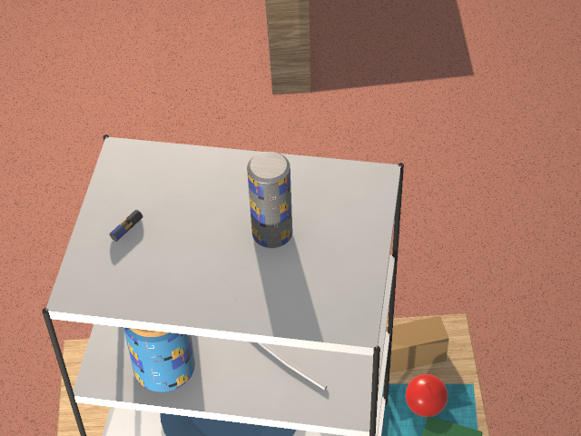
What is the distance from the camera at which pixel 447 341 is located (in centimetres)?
213.7

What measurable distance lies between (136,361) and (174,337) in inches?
3.09

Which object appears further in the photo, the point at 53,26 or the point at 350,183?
the point at 53,26

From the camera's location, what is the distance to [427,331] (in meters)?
2.14

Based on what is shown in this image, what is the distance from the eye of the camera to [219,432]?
6.072 feet

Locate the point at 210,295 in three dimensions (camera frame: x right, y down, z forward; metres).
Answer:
(-0.101, 0.098, 1.527)

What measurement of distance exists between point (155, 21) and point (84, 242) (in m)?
2.53

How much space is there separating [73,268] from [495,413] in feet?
5.64

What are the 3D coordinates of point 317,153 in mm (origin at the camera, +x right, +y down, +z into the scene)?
(80, -193, 3618)

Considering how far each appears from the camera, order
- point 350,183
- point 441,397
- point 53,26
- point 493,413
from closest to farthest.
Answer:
point 350,183, point 441,397, point 493,413, point 53,26

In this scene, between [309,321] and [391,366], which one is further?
[391,366]

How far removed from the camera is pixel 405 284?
3.29 metres

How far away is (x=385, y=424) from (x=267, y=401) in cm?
50.0

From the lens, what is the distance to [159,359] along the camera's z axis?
160.3 cm

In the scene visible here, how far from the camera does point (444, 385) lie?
82.28 inches

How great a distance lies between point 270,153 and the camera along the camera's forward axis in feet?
4.92

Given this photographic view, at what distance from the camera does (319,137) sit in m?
3.66
